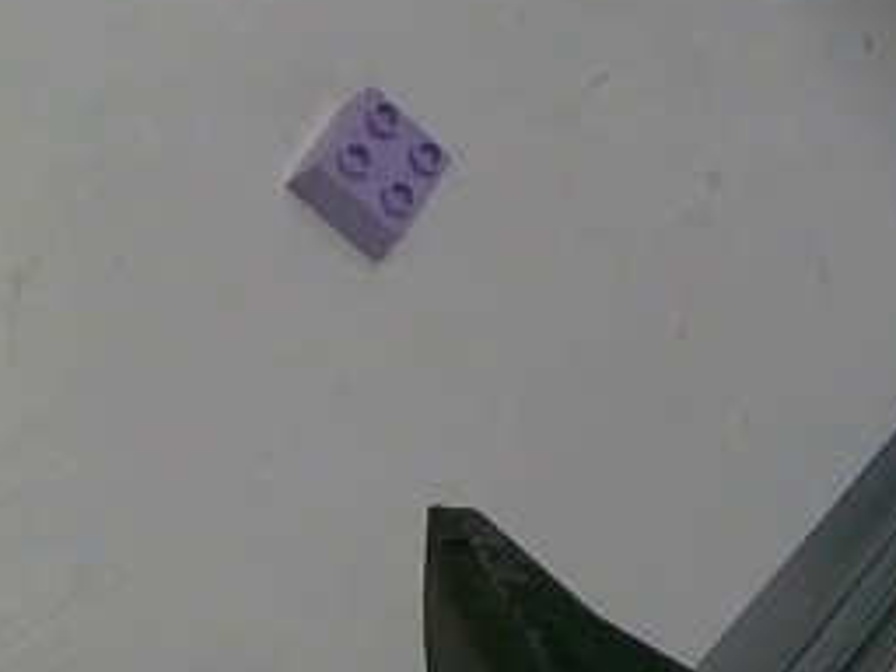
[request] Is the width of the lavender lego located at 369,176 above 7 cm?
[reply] No.
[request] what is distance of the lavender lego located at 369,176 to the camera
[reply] ~37.4 cm.
